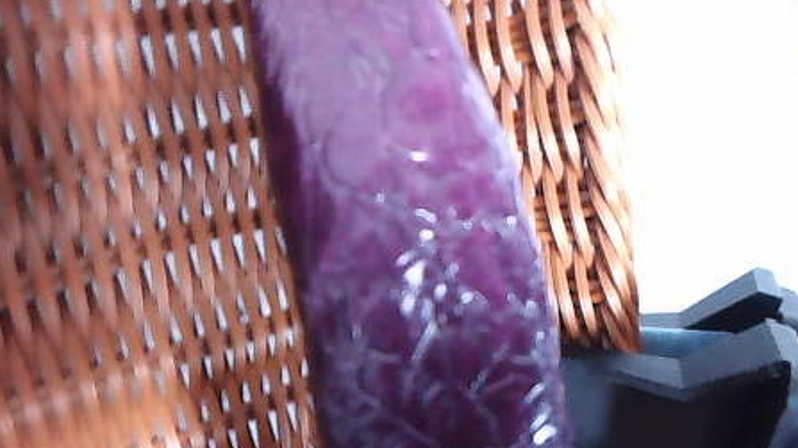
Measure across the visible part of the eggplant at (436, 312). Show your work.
Real size ≈ 2.8 cm
Endpoints: (309, 334), (547, 294)
Size in the image = √((547 − 309)² + (334 − 294)²) = 241 px
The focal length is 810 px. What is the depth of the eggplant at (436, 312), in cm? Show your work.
Depth = focal length × real size / size in the image = 810 × 2.8 / 241 = 9.4 cm
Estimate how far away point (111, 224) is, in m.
0.188
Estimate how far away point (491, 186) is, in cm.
9.3
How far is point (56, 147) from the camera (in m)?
0.179
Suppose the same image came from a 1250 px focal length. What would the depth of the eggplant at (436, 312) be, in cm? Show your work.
Depth = focal length × real size / size in the image = 1250 × 2.8 / 241 = 14.5 cm
